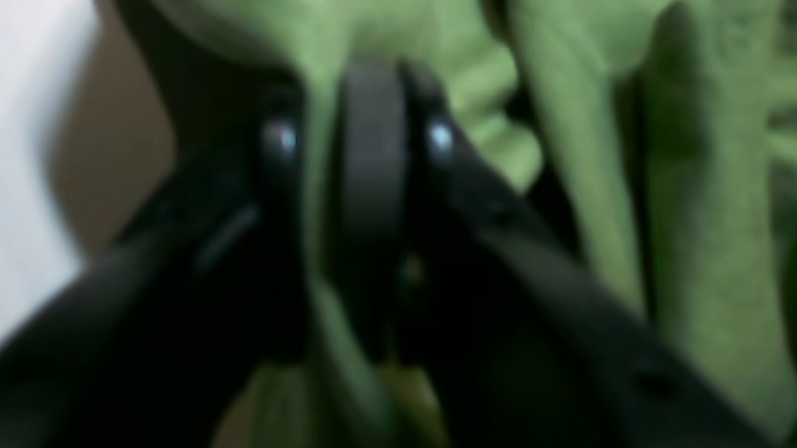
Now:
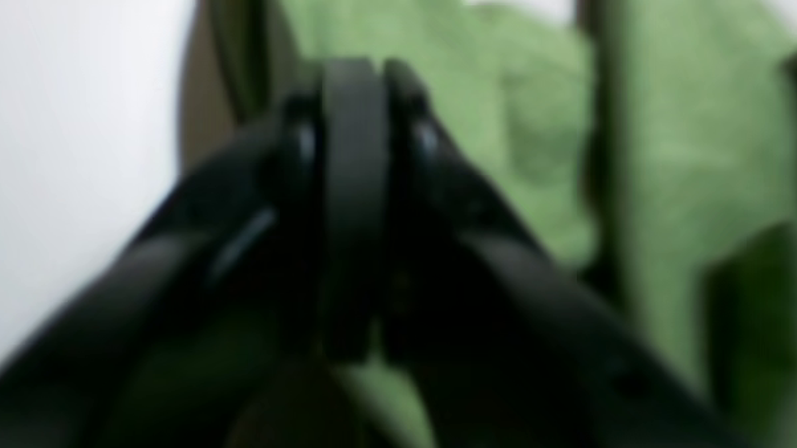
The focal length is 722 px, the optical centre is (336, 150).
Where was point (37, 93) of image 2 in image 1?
out of view
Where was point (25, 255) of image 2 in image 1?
out of view
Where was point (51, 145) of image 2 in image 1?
out of view
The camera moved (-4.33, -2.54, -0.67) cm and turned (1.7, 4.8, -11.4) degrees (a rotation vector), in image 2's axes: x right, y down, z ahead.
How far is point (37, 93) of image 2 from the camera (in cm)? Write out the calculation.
In image 1: out of view, so can't triangulate
Depth by eye ≈ 15.6 cm
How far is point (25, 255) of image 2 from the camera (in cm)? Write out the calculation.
In image 1: out of view, so can't triangulate
Depth by eye ≈ 14.7 cm
